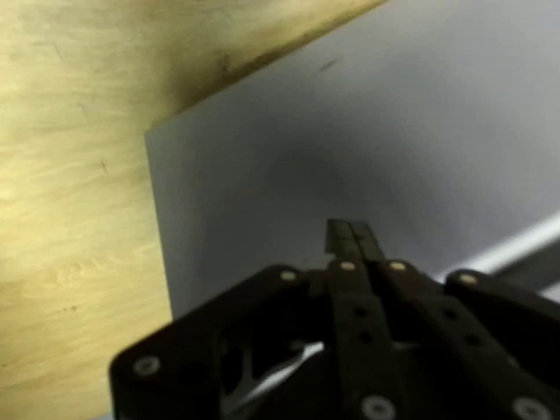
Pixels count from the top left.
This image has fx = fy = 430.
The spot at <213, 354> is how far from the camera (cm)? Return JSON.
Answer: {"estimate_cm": 8.9}
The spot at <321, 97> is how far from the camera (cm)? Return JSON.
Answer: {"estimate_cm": 32.7}
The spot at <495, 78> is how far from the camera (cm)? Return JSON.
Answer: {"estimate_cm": 26.4}
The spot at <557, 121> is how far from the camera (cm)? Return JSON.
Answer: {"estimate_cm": 22.6}
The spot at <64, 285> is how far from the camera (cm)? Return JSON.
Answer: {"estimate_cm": 54.6}
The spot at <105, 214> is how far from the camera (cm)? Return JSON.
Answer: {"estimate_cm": 50.2}
